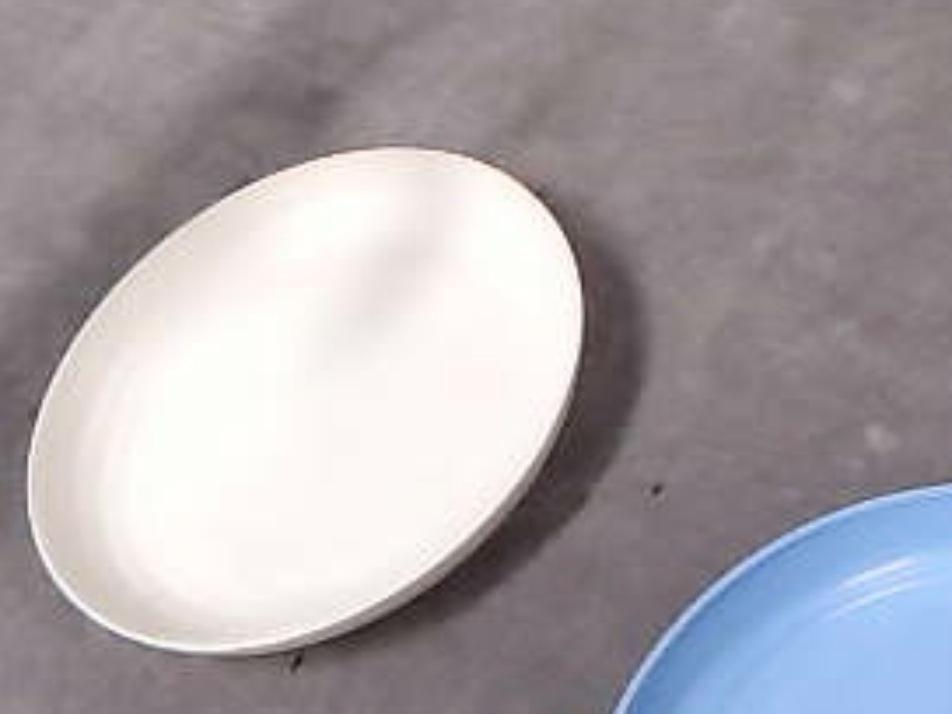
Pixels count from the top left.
(1) For my lab report, what is the width of the white plate at (309, 400), in centimeters? No need to be exact. Answer in JSON.
Solution: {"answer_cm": 20}
(2) depth from camera for the white plate at (309, 400)
In centimeters, please. No need to be exact. Answer in JSON.
Solution: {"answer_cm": 55}
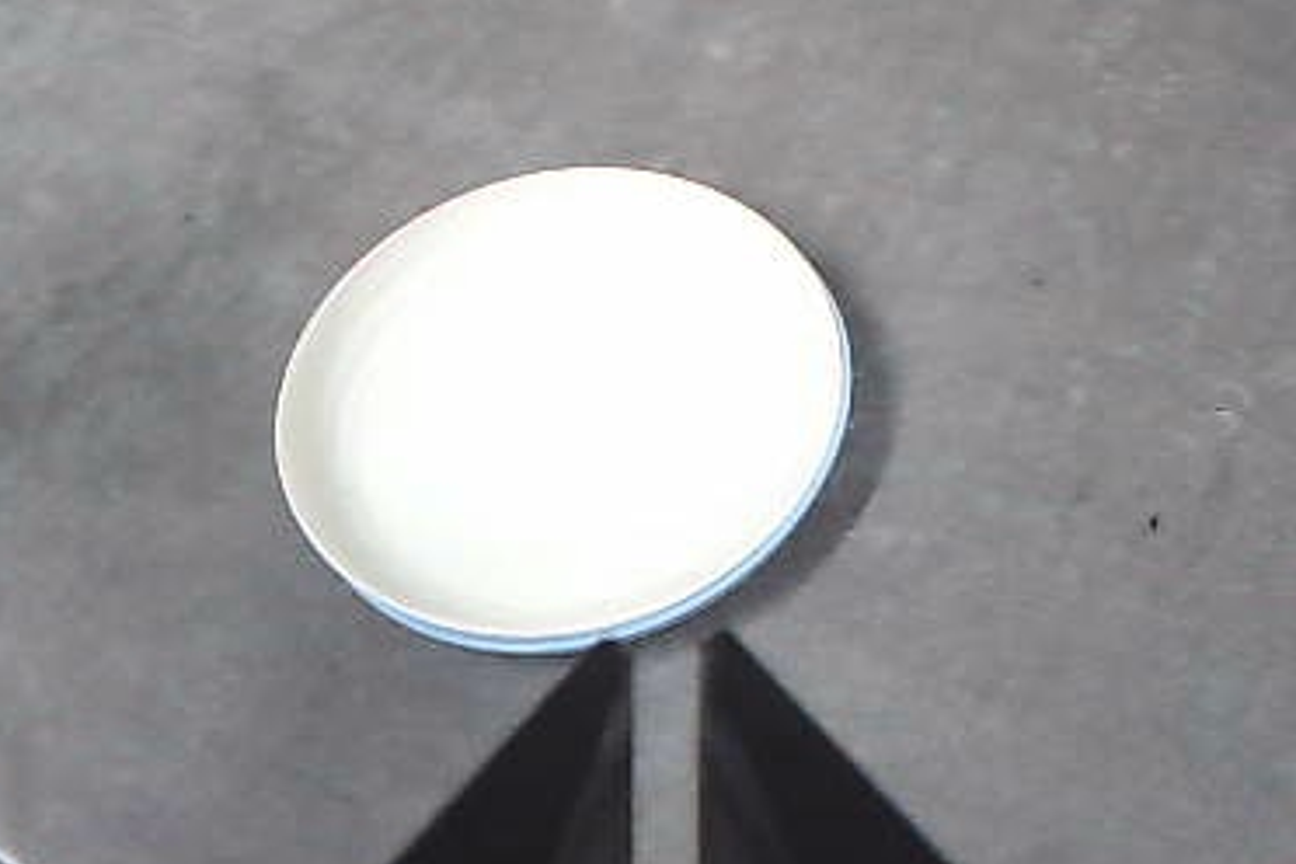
(3) depth from camera for the white plate at (566, 405)
In centimeters, please. No need to be exact. Answer in JSON.
Solution: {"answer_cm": 57}
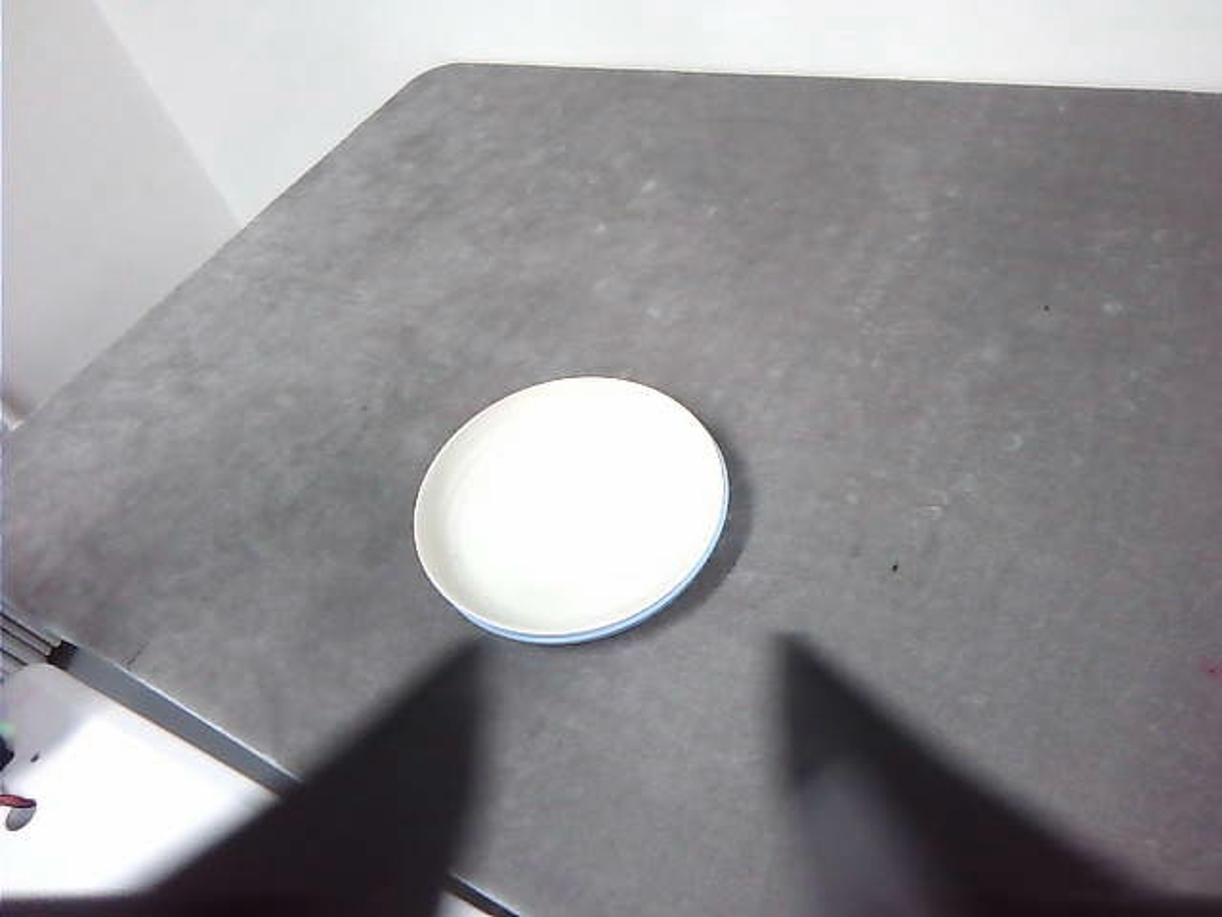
(4) depth from camera for the white plate at (569, 511)
In centimeters, please. No need to be exact. Answer in JSON.
Solution: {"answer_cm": 57}
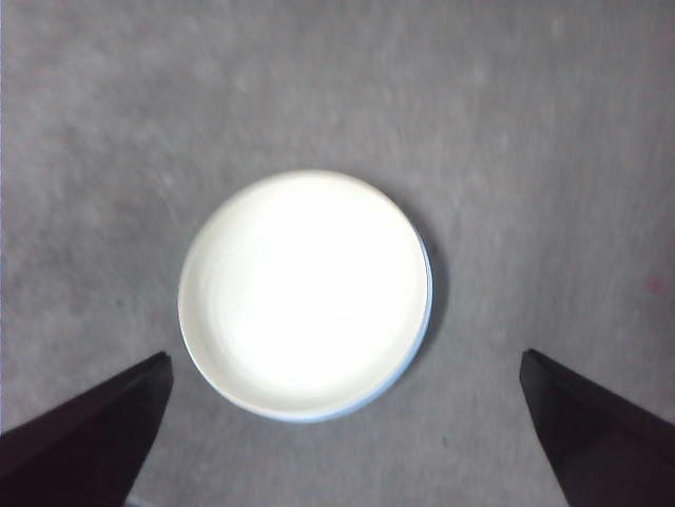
(5) depth from camera for the white plate at (306, 289)
In centimeters, please. No need to be exact. Answer in JSON.
Solution: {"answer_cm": 40}
